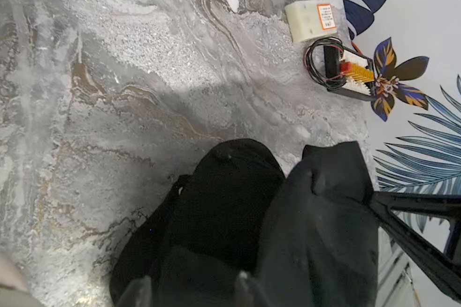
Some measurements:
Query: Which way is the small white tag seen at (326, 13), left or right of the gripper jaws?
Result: right
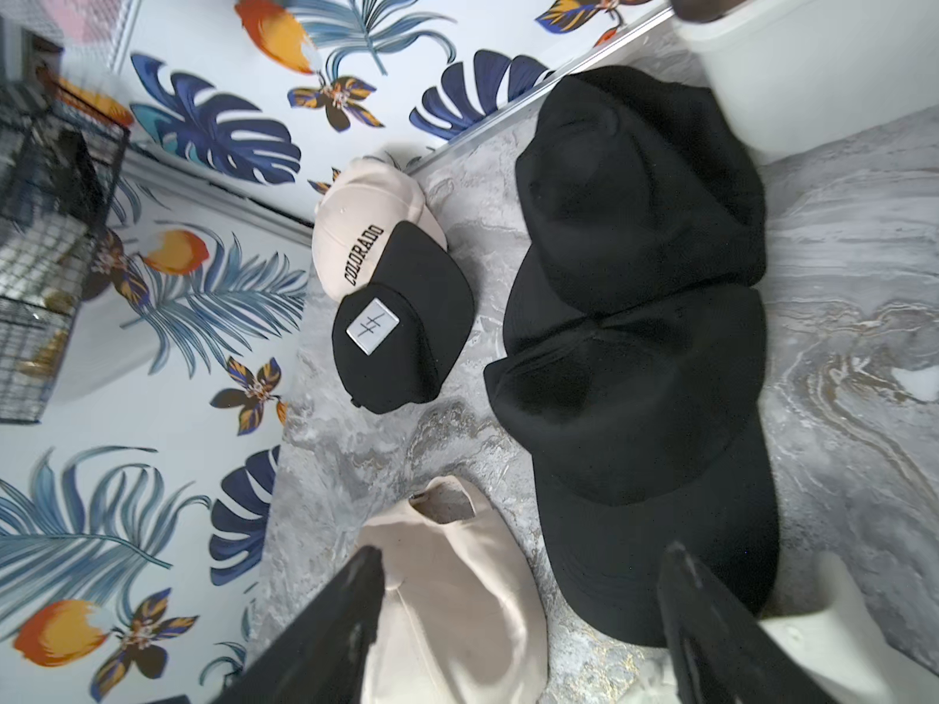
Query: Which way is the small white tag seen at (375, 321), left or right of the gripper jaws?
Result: left
